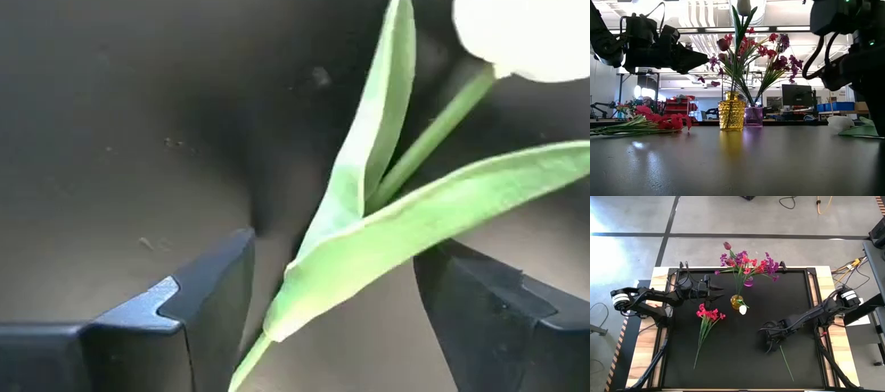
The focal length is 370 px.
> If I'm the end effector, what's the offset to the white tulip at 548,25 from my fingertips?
Right by 3.3 cm, up by 5.9 cm, back by 2.3 cm
